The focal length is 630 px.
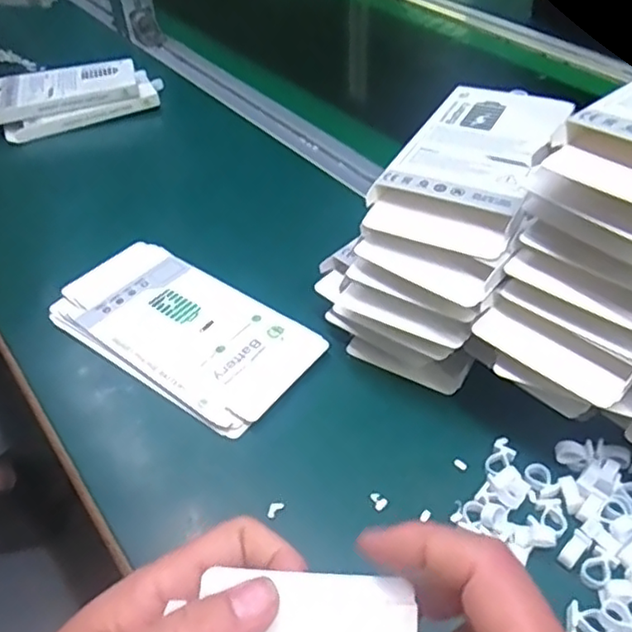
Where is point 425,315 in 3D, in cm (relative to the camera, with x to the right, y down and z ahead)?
(6.0, 0.0, 34.7)

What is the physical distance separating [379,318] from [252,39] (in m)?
0.821

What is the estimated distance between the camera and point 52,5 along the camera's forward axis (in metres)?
0.758

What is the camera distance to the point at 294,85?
1.081 metres

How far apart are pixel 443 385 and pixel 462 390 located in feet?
0.038

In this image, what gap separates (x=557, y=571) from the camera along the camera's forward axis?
30.3 centimetres

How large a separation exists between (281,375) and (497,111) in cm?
21.3

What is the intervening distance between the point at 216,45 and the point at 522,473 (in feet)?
3.037

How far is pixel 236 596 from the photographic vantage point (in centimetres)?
21.4

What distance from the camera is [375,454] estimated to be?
359 mm

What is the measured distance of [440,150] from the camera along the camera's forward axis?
364mm

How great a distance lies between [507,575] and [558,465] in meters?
0.166

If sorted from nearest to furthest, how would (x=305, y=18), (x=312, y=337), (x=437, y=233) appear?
(x=437, y=233) < (x=312, y=337) < (x=305, y=18)

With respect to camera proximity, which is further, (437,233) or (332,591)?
(437,233)

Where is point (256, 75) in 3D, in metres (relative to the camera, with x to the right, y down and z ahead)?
(-0.103, -0.413, 1.080)

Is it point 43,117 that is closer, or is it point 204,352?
point 204,352

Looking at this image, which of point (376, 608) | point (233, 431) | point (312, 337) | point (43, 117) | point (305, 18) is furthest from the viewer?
point (305, 18)

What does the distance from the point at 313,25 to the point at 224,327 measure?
0.755 m

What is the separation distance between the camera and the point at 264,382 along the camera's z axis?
385mm

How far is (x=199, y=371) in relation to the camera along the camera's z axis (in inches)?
15.41

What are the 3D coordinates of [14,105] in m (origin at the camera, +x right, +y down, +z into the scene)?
(-0.295, -0.206, 0.614)

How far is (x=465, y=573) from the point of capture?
0.192 m
